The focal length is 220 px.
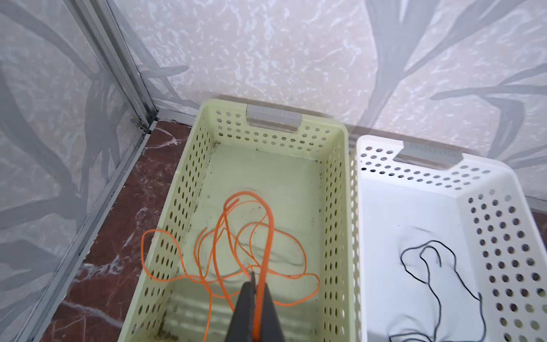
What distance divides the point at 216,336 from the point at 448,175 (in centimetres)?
37.4

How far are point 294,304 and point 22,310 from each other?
35.9 centimetres

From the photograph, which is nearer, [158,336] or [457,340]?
[158,336]

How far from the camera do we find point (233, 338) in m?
0.07

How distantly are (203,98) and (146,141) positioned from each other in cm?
12.0

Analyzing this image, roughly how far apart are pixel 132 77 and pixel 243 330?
0.40 meters

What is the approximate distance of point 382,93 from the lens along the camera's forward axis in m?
0.32

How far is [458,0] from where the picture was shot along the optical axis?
22.2 centimetres

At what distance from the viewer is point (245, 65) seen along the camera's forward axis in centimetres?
31.2

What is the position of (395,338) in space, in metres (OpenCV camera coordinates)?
(0.148, 0.191, 0.285)

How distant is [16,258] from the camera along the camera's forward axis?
0.816 ft

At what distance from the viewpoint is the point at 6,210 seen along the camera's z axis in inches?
8.97

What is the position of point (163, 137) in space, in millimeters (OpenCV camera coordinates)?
(-193, -55, 371)

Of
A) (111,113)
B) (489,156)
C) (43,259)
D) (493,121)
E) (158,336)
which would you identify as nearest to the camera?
(158,336)

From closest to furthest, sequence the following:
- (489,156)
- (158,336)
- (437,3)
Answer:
1. (437,3)
2. (158,336)
3. (489,156)

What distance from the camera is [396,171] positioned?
1.156ft

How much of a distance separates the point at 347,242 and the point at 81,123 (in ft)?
1.27

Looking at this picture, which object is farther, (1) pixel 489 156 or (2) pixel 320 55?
(1) pixel 489 156

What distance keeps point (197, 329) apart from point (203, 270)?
0.202 ft

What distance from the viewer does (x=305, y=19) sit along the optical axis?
25.3cm

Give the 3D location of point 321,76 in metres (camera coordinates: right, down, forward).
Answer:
(0.065, -0.122, 0.310)

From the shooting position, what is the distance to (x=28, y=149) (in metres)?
0.24

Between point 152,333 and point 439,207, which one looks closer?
point 152,333
